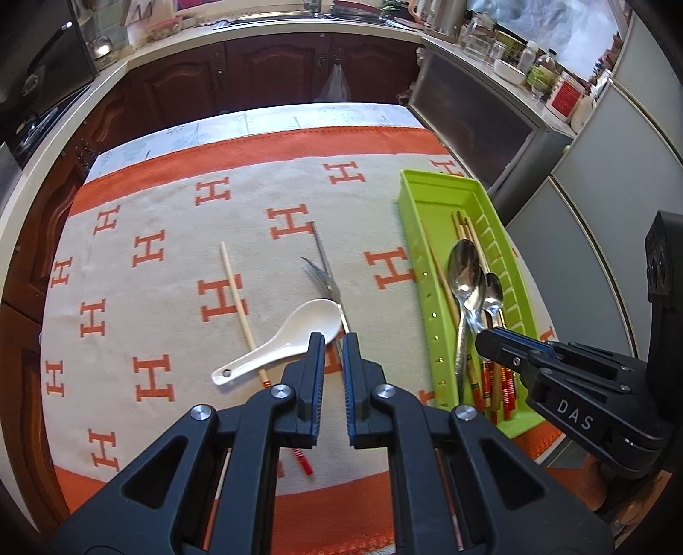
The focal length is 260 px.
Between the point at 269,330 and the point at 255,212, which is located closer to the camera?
the point at 269,330

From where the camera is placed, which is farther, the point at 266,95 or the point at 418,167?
the point at 266,95

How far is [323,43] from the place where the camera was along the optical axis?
0.665 meters

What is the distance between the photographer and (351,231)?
291 millimetres

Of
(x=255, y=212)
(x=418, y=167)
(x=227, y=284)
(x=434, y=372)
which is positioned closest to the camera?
(x=434, y=372)

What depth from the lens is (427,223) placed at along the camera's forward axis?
12.14 inches

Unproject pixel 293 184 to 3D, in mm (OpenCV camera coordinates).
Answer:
(-51, -106, 318)

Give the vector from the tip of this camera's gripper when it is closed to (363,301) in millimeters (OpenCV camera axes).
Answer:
(29, -2, 122)

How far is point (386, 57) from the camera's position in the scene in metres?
0.758

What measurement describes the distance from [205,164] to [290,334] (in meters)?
0.273

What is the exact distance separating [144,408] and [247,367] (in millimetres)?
122

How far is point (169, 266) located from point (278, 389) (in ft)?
0.771

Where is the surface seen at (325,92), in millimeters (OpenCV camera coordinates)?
(-33, -665, 832)

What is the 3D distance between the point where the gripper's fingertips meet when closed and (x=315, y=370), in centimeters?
3.9

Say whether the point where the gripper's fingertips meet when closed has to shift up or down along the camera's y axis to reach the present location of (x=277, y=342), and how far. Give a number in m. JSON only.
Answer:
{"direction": "down", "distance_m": 0.030}

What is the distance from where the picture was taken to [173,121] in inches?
28.85

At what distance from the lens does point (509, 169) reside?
0.575 m

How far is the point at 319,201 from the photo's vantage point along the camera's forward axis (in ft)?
1.008

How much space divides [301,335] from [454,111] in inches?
35.11

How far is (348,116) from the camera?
424 mm

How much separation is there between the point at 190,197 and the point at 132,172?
0.154 metres

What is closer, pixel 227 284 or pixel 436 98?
pixel 227 284

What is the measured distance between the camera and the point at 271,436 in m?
0.063

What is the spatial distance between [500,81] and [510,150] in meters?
0.213

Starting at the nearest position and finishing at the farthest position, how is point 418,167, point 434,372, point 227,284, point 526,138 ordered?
1. point 434,372
2. point 227,284
3. point 418,167
4. point 526,138

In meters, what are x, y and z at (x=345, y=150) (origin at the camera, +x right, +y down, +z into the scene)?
(0.016, -0.175, 0.363)

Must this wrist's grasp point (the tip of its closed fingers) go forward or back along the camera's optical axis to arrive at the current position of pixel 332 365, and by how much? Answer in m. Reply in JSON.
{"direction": "forward", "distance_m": 0.089}
